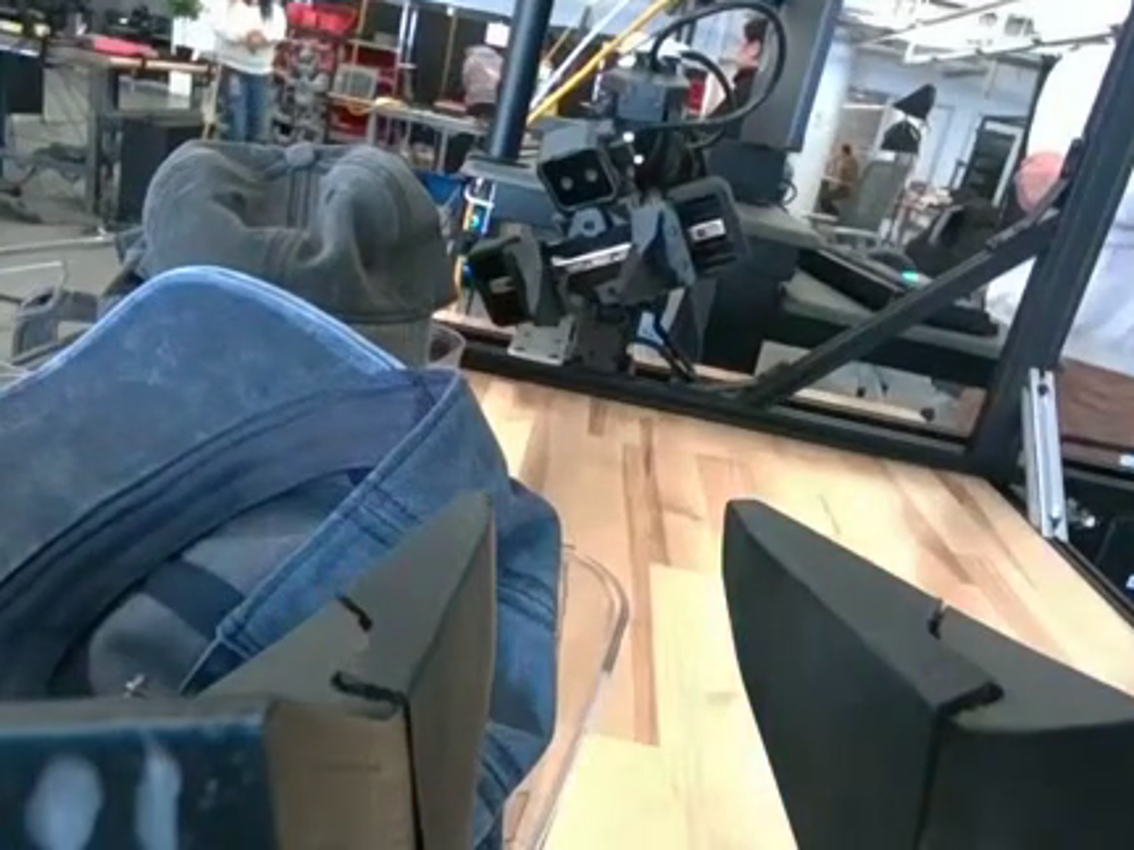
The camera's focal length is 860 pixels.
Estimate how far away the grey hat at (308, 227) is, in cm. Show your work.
Real size ≈ 16.9 cm
Edges: (156, 176), (451, 276)
Apparent size = sqrt((451 - 156)^2 + (276 - 176)^2) = 311 px
Depth = focal length * real size / apparent size = 860 * 16.9 / 311 = 46.7 cm
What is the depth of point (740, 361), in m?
1.075
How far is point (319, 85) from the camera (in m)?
4.380
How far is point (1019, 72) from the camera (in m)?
3.633
